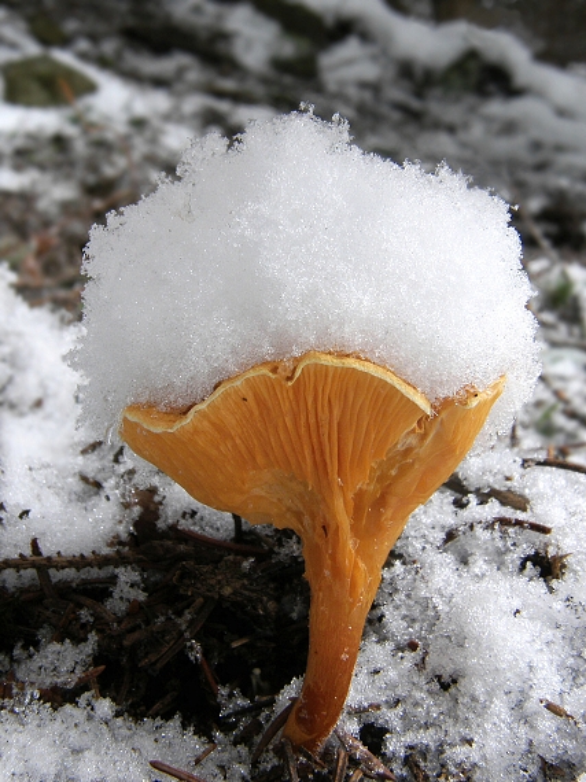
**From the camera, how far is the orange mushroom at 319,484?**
Approx. 4 in.

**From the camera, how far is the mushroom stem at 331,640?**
Approx. 4 in.

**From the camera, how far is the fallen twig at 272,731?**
Approx. 5 in.

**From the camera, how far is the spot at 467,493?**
Approx. 6 in.

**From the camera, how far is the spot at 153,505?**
Approx. 5 in.

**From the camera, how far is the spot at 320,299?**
Approx. 4 in.

